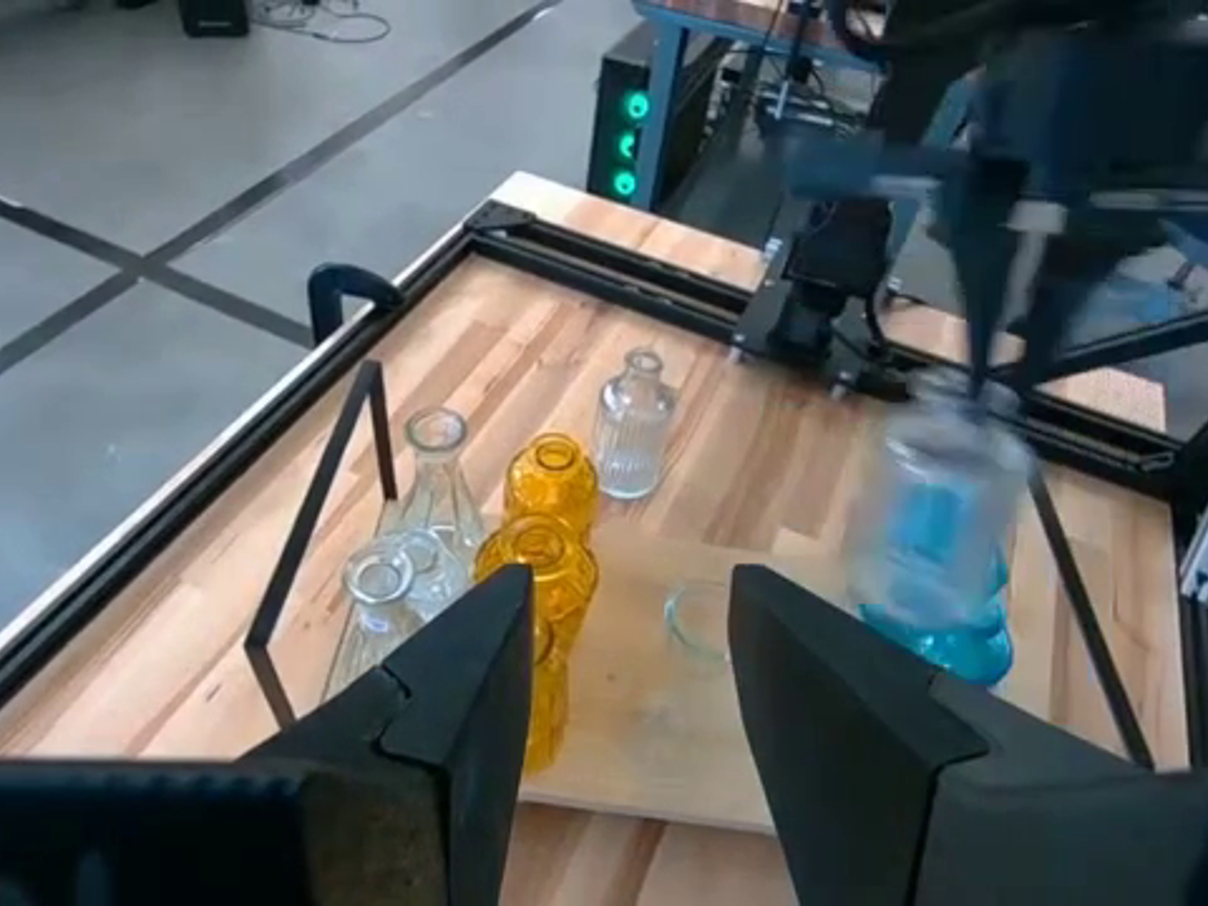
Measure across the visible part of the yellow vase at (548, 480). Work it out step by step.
Real size: about 5.8 cm
Opposite edges: (510, 471), (598, 493)
Apparent size = sqrt((598 - 510)^2 + (493 - 471)^2) = 91 px
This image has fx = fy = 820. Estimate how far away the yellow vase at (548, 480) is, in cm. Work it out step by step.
Distance = focal length * real size / apparent size = 820 * 5.8 / 91 = 52.3 cm
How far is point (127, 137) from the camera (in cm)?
263.3
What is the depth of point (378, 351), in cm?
78.4
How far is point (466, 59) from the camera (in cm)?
331.6
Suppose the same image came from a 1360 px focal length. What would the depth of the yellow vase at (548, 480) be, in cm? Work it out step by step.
Distance = focal length * real size / apparent size = 1360 * 5.8 / 91 = 86.7 cm
